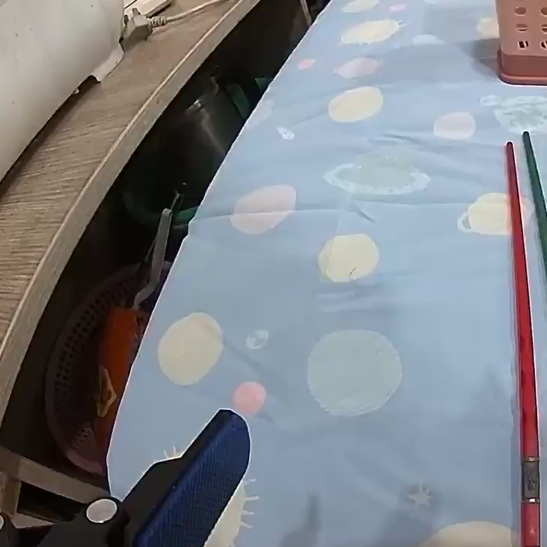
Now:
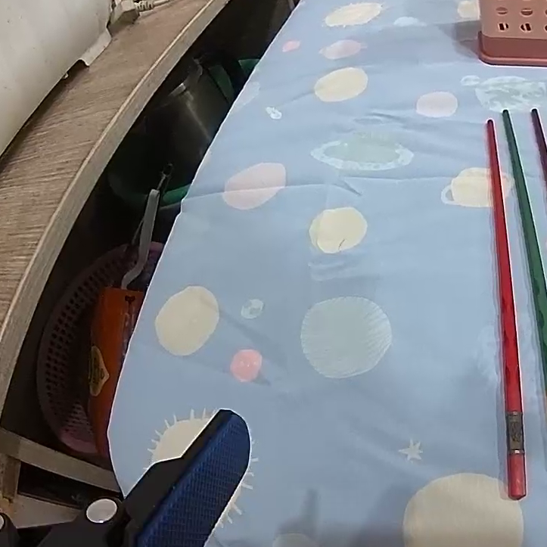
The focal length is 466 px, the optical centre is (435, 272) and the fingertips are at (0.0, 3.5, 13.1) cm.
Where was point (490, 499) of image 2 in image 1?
out of view
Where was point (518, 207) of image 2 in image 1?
[538, 235]
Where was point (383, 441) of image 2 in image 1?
[389, 484]
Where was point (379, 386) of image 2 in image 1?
[387, 425]
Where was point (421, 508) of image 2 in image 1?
out of view
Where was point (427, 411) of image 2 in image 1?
[437, 453]
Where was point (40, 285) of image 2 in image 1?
[41, 305]
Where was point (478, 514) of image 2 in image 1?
out of view
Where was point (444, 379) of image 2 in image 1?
[456, 420]
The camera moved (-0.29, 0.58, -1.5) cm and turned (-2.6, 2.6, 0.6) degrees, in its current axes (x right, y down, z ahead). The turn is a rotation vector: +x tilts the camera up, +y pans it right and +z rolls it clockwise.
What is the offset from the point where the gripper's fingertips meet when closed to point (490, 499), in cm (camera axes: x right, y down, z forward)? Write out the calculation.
Match in image 1: out of view, so can't triangulate
Estimated depth ~ 18.7 cm
Right of the camera ~ 2.4 cm
Down from the camera ~ 10.0 cm
From the fingertips = (right, down, depth) - fingertips = (2.4, 10.0, 18.7) - (0.0, 3.5, 13.1) = (2.4, 6.5, 5.6) cm
If I closed now, would that point be between the fingertips? no
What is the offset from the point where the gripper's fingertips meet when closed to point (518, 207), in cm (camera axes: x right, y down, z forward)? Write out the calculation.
Match in image 1: (538, 235)
Lens distortion: small
With the camera's turn undone = (538, 235) rotated by (2.6, -2.6, -0.6) degrees = (516, 213)
Shift in y = 213 - 207 = 6 px, too small to triangulate
Estimated depth ~ 27.1 cm
Right of the camera = (x - centre x) * depth / focal length = (518 - 435) * 27.1 / 466 = 4.8 cm
Down from the camera = (y - centre y) * depth / focal length = (207 - 272) * 27.1 / 466 = -3.8 cm
From the fingertips = (right, down, depth) - fingertips = (4.8, -3.8, 27.1) - (0.0, 3.5, 13.1) = (4.8, -7.3, 14.0) cm
If I closed now, would that point be between the fingertips? no
